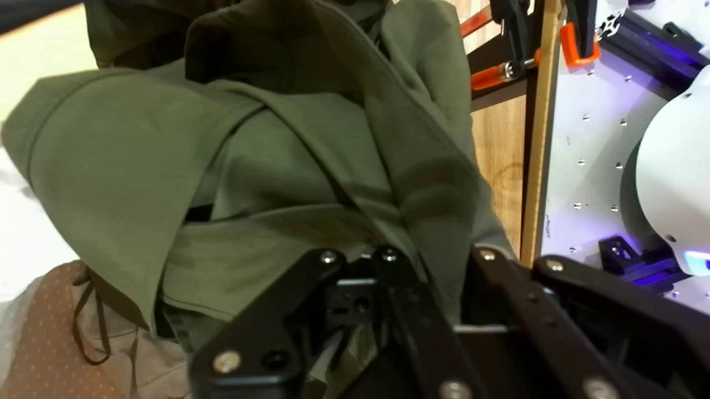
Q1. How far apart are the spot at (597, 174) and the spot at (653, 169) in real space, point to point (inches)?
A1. The distance of the spot at (597, 174) from the spot at (653, 169) is about 1.7 inches.

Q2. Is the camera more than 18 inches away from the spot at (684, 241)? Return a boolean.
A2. false

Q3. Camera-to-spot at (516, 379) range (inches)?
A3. Along the camera's viewing axis, the spot at (516, 379) is 3.2 inches out.

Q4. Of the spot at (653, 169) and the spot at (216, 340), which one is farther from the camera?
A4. Checking the spot at (216, 340) against the spot at (653, 169), the farther from the camera turns out to be the spot at (653, 169).

